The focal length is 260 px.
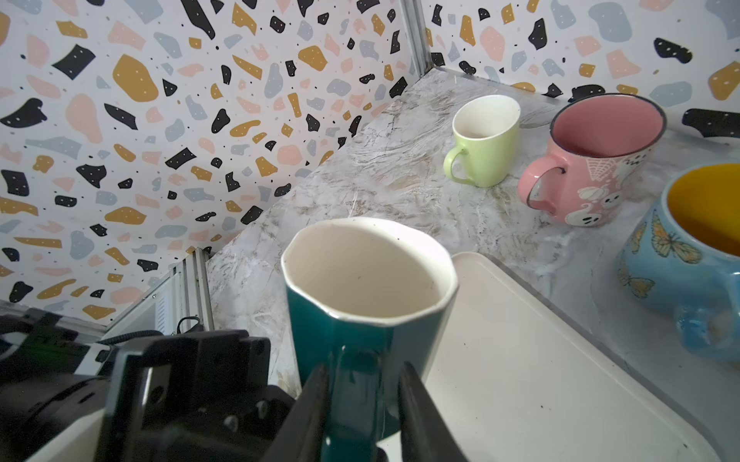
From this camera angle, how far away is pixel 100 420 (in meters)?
0.097

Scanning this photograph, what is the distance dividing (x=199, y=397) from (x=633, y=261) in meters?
0.359

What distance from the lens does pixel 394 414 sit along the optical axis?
0.097 metres

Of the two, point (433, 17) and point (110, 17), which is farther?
point (433, 17)

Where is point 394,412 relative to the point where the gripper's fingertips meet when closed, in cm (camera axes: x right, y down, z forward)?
(1.2, 1.4, 0.3)

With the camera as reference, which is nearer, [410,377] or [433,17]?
[410,377]

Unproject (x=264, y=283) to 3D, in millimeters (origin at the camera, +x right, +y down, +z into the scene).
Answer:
(-190, 98, 494)

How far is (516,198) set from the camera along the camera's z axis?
0.380m

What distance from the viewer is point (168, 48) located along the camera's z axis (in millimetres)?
447

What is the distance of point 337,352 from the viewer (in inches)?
3.50

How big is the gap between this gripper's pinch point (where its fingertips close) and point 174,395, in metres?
0.084

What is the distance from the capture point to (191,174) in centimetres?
56.0

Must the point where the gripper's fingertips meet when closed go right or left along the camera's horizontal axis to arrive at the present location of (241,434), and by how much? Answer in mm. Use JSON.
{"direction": "left", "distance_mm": 46}

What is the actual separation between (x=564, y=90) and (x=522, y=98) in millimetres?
62

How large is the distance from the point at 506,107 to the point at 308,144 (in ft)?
1.490

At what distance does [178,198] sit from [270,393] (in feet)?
1.908

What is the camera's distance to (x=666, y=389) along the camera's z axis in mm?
231

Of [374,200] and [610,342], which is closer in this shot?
[610,342]

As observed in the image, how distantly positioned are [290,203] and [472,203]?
15.13 inches

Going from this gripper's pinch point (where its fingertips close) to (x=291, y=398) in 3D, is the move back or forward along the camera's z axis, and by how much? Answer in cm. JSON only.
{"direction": "forward", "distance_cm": 4.4}

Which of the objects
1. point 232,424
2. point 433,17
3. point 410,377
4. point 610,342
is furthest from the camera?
point 433,17

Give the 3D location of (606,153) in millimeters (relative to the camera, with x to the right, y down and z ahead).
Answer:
(278, -81, 298)

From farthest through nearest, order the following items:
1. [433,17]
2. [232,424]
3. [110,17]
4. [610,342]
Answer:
[433,17] > [110,17] > [610,342] > [232,424]

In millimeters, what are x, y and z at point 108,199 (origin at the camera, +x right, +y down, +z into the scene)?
(-504, -55, 511)

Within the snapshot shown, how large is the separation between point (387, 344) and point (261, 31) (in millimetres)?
601

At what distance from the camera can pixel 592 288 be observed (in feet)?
0.951

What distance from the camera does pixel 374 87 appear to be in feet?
2.173
